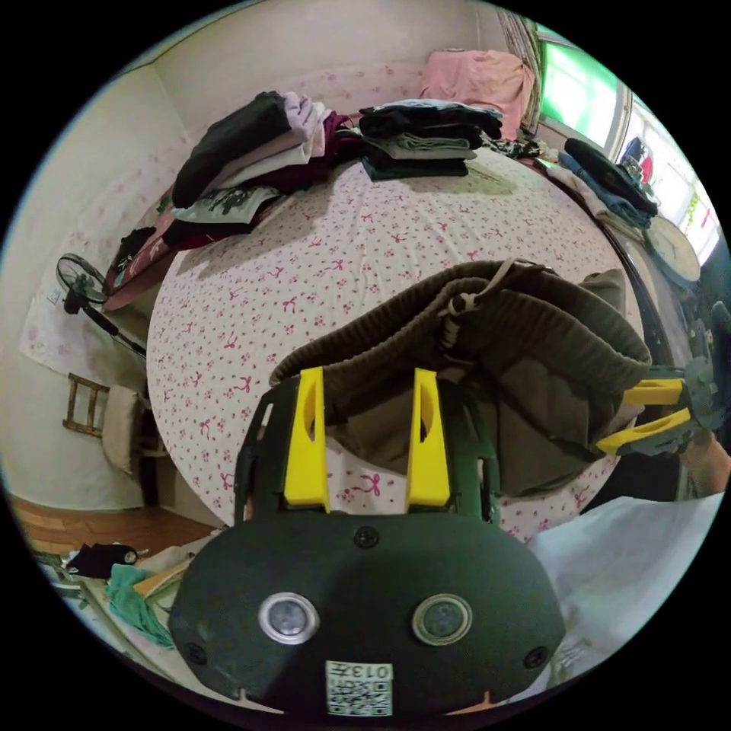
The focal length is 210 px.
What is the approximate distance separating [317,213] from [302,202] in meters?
0.09

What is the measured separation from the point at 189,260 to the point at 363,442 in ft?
2.18

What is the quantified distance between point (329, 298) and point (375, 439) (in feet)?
0.69

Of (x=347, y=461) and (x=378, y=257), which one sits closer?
(x=347, y=461)

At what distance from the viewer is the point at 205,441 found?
26.2 cm

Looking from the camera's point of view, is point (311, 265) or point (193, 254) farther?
point (193, 254)

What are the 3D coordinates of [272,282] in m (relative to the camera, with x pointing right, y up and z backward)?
(-0.169, 0.155, -0.335)

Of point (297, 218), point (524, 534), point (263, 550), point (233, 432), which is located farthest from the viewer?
point (297, 218)

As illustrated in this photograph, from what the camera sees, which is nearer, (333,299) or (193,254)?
(333,299)

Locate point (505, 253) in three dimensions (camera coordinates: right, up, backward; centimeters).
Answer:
(24.3, 20.8, -30.0)

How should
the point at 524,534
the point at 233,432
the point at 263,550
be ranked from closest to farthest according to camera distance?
the point at 263,550
the point at 524,534
the point at 233,432

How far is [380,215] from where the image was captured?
360 mm

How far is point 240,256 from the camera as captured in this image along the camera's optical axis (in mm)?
379

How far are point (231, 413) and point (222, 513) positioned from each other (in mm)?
153

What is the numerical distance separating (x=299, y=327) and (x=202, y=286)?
30.7cm

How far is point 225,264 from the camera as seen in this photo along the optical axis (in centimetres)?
38.0

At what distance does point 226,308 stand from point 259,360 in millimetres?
149

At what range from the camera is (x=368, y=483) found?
0.22 meters

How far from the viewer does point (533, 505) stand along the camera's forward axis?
0.19 metres

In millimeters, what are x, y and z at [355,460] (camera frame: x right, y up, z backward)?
(-15, -99, -228)

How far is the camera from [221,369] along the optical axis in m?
0.30

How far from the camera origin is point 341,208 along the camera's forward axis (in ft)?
1.26

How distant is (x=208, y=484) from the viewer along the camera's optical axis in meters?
0.24
